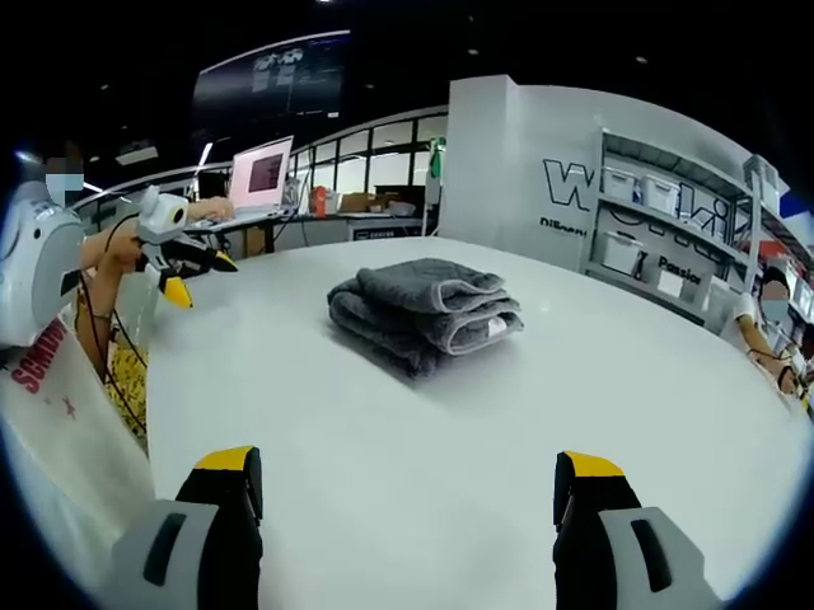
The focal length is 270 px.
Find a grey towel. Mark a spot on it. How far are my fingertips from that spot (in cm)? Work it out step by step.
Where the fingertips would meet: pixel (431, 435), depth ≈ 12.8 cm
Grey towel: pixel (427, 285), depth ≈ 24.6 cm
Forward = object depth − fingertip depth = 24.6 − 12.8 = 11.8 cm
Right of the fingertips ≈ 0.6 cm
Down from the fingertips ≈ -9.4 cm
Distance = √(forward² + right² + down²) = √(11.8² + 0.6² + (-9.4)²) = 15.1 cm
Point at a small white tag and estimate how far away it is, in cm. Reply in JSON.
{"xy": [496, 331], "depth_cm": 27.3}
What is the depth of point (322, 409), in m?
0.20
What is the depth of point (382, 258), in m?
0.73
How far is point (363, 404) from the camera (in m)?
0.21
